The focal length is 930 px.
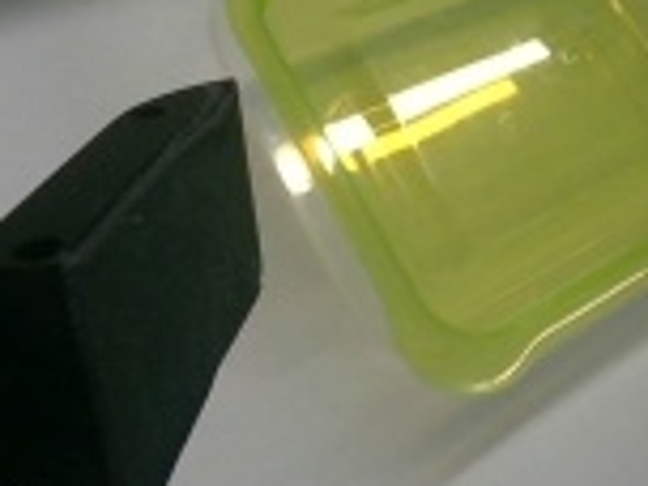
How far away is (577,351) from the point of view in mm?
242

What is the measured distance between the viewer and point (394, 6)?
0.843 ft

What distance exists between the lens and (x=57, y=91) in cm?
23.5

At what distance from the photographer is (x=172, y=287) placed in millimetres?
92

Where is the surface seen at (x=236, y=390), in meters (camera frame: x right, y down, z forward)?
(-0.018, 0.033, 0.222)

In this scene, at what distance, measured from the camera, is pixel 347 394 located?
0.743ft

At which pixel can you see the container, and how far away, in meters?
[539, 104], 0.262 meters

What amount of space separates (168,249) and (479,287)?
0.524ft

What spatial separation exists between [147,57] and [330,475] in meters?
0.112

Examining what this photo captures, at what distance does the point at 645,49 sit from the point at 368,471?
0.509 ft

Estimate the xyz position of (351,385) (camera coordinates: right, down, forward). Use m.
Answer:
(0.008, 0.034, 0.227)

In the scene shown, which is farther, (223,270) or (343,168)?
(343,168)

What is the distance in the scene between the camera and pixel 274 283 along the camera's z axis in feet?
0.759

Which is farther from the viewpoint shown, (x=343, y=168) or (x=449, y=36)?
(x=449, y=36)

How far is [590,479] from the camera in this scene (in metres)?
0.232

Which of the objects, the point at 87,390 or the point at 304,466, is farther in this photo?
the point at 304,466

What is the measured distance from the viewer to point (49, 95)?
23.4 centimetres

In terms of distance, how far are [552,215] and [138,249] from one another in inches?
7.27
